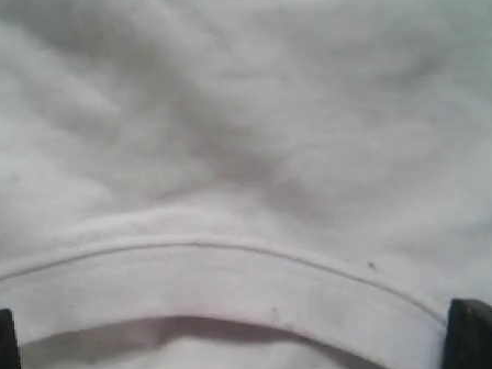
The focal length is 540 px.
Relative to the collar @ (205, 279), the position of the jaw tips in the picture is lower.
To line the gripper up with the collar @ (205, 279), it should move 0.006 metres to the left and 0.005 metres up.
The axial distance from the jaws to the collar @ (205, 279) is 0.020 metres.
